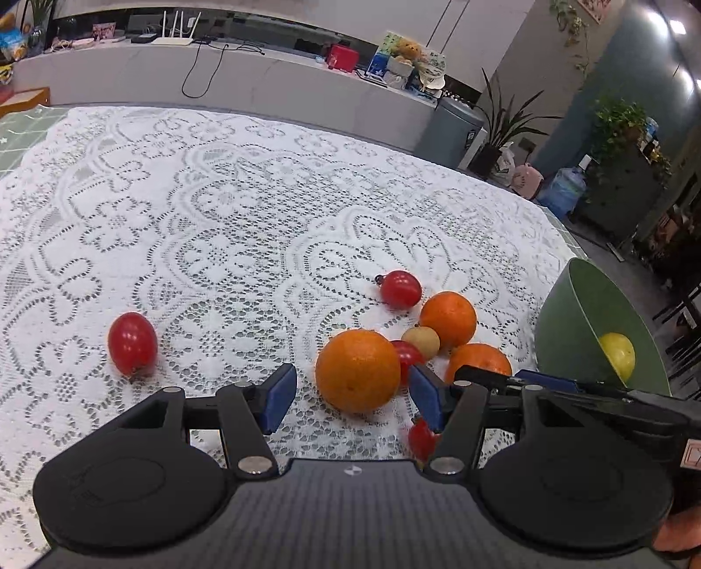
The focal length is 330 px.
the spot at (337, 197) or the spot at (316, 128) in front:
spot at (337, 197)
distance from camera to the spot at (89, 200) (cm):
21.0
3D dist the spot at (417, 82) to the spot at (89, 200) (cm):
185.5
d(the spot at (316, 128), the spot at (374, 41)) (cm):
62.7
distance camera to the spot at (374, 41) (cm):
139.8
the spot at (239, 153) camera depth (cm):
33.1
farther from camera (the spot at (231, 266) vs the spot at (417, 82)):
spot at (417, 82)
